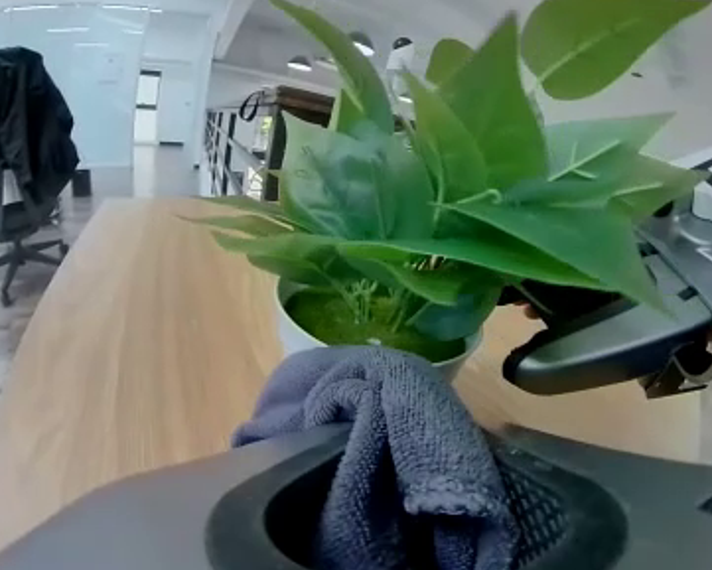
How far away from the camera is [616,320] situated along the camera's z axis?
96 millimetres

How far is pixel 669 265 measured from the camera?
0.102 metres

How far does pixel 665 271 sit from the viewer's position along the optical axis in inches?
4.01

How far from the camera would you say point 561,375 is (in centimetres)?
10.0

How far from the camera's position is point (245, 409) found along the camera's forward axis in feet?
0.704

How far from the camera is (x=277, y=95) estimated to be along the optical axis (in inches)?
25.40

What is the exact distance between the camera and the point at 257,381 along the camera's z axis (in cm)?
24.1
